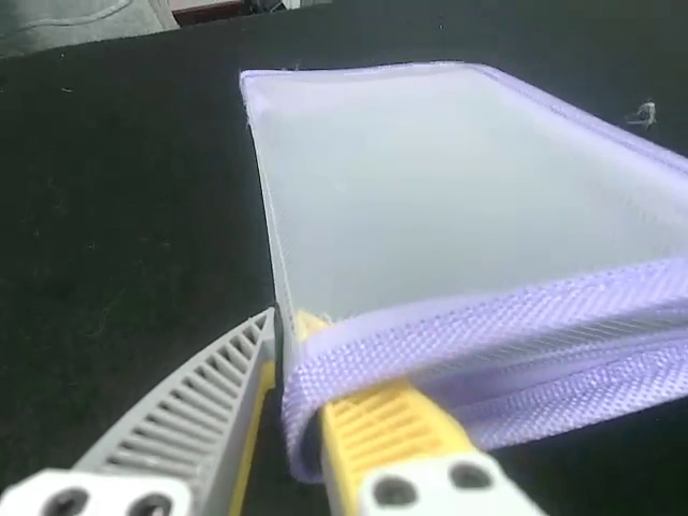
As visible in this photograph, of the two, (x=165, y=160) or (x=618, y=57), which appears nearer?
(x=165, y=160)

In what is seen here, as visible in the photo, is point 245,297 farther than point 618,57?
No

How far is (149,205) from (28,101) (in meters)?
0.12

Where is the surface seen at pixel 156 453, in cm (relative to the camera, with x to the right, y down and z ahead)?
(-3.0, 3.5, 8.5)

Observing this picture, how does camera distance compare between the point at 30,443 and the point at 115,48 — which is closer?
the point at 30,443

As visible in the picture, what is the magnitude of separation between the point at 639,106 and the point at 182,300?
0.31m

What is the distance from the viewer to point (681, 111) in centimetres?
32.1

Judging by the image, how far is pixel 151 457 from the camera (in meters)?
0.08

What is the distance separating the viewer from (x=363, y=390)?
10.2 cm

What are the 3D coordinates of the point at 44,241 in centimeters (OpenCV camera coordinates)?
(-13.2, -0.5, 22.6)

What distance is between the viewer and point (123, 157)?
0.26m

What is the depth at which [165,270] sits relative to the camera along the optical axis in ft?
0.72

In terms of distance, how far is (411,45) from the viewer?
356mm

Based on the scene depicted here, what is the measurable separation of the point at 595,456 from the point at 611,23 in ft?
1.19

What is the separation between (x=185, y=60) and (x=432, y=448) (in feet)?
1.03

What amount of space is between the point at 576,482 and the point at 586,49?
32.0 centimetres

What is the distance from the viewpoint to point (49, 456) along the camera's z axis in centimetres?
17.1

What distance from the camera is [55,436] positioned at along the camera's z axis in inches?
6.89

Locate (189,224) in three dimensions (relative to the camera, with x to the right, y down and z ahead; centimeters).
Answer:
(-6.9, -1.4, 23.7)

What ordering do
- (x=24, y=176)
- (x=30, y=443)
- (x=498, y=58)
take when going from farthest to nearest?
1. (x=498, y=58)
2. (x=24, y=176)
3. (x=30, y=443)

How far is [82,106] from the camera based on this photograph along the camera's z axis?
0.29m

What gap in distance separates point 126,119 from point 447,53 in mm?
224

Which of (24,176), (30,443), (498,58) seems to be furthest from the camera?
(498,58)
